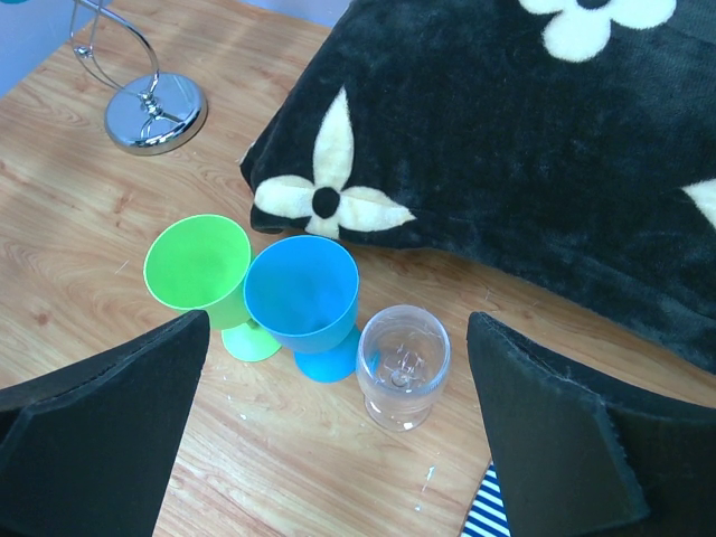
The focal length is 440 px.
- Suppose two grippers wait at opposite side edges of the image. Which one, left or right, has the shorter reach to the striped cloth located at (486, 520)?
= right
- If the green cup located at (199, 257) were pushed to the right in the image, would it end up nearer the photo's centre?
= yes
